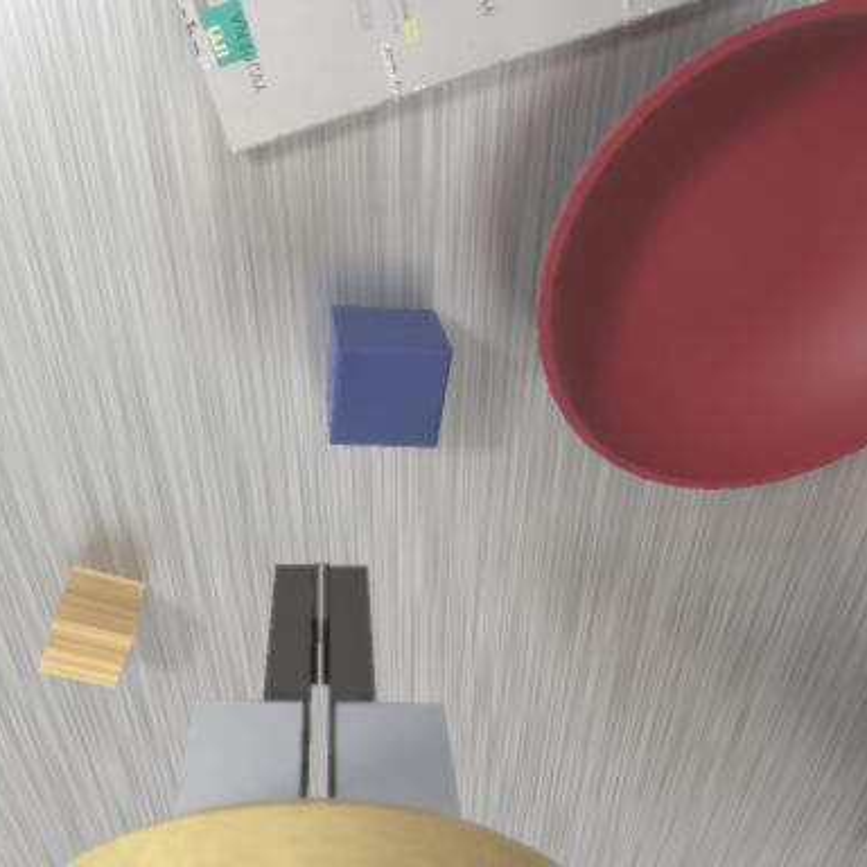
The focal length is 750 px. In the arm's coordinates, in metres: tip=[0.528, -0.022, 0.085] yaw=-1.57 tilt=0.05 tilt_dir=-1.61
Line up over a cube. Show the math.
Cube: at (387, 375)
Going straight down, the gripper lands at: (309, 396)
Error right in the image: about 0.021 m
Error up in the image: about 0.024 m
Image right, in the arm's axes = (cos(yaw), sin(yaw)) = (cos(-1.57), sin(-1.57)) = (0.001, -1.000)
Image up, in the arm's axes = (-sin(yaw), cos(yaw)) = (1.000, 0.001)
Move = error right * image right + error up * image up = 0.021 * (0.001, -1.000) + 0.024 * (1.000, 0.001) = (0.024, -0.021) m
Goal = tip + move = (0.528, -0.022) + (0.024, -0.021) = (0.552, -0.043) m
Length of the move = sqrt(0.024^2 + (-0.021)^2) = 0.032 m
Lined up before moving (within 0.02 m)? 0.032 >= 0.02, so no
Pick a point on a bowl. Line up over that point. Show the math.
Bowl: at (741, 258)
Going straight down, the gripper lands at: (309, 396)
Error right in the image: about 0.131 m
Error up in the image: about 0.049 m
Image right, in the arm's axes = (cos(yaw), sin(yaw)) = (cos(-1.57), sin(-1.57)) = (0.001, -1.000)
Image up, in the arm's axes = (-sin(yaw), cos(yaw)) = (1.000, 0.001)
Move = error right * image right + error up * image up = 0.131 * (0.001, -1.000) + 0.049 * (1.000, 0.001) = (0.049, -0.131) m
Goal = tip + move = (0.528, -0.022) + (0.049, -0.131) = (0.577, -0.153) m
Length of the move = sqrt(0.049^2 + (-0.131)^2) = 0.140 m
Lined up before moving (within 0.02 m)? 0.140 >= 0.02, so no
